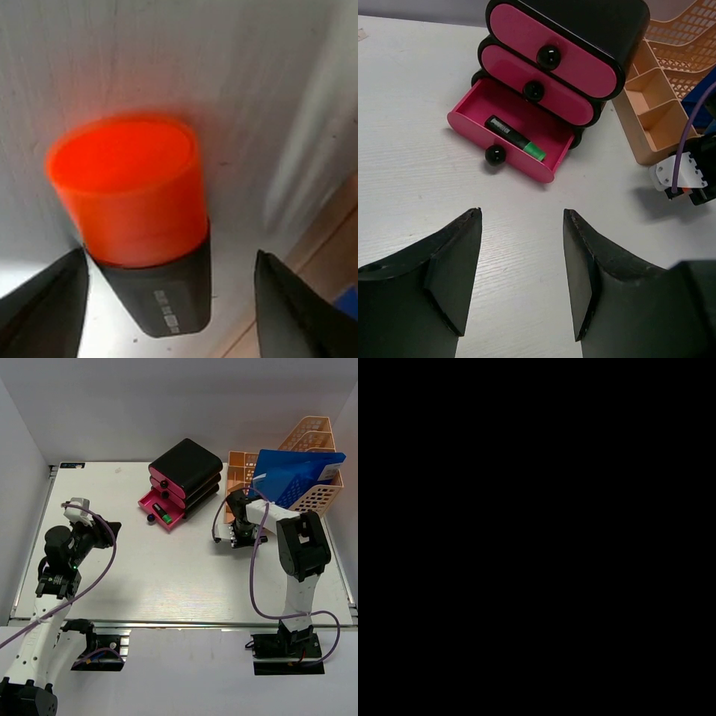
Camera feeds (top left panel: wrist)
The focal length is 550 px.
please estimate depth for the orange-capped dark marker at pixel (131, 183) roughly 9.6 centimetres
Kindly provide the distance between the point at (2, 254) and the orange-capped dark marker at pixel (131, 183). roughly 7.1 centimetres
what is distance of the point at (2, 254) to the camera roughly 15.1 centimetres
Could you check which is nearer to the camera, the point at (263, 233) or the point at (243, 312)? the point at (263, 233)
